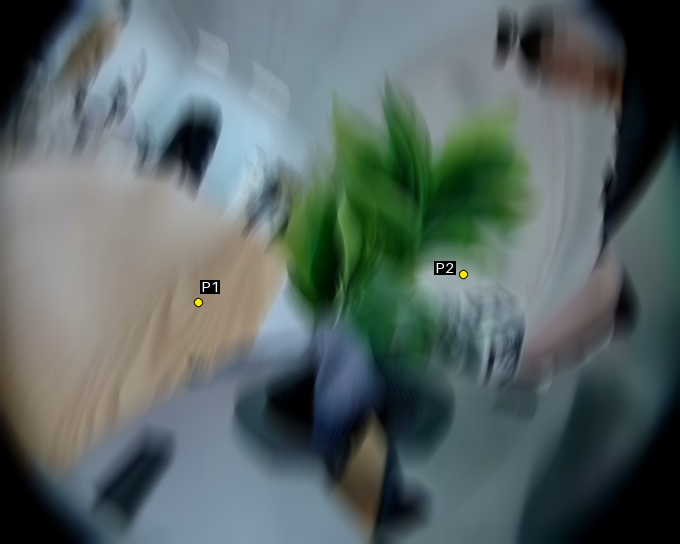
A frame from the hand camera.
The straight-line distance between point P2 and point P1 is 623cm.
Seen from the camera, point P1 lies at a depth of 15cm.
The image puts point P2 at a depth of 461cm.
